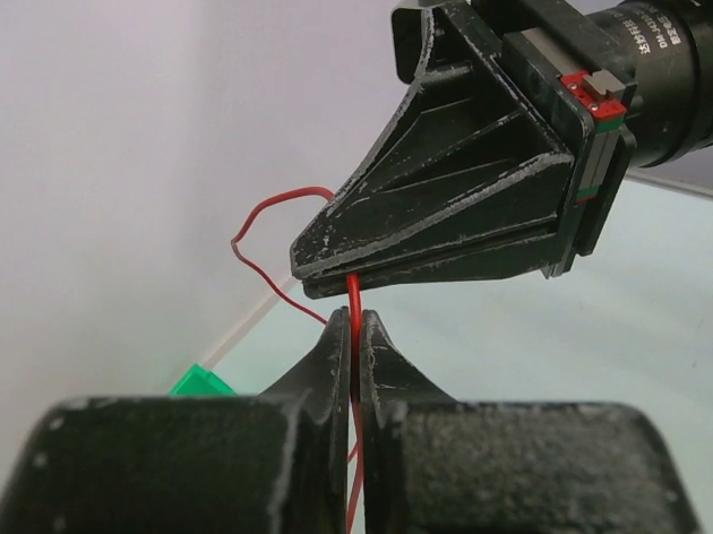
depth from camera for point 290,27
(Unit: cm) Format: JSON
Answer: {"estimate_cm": 59.9}
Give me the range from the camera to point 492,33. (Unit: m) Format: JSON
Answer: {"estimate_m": 0.153}
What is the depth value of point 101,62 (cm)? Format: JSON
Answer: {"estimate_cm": 45.8}
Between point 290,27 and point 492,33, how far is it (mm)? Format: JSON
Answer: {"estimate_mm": 527}
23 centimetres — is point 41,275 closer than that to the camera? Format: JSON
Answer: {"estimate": false}
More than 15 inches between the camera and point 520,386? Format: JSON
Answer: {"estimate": true}
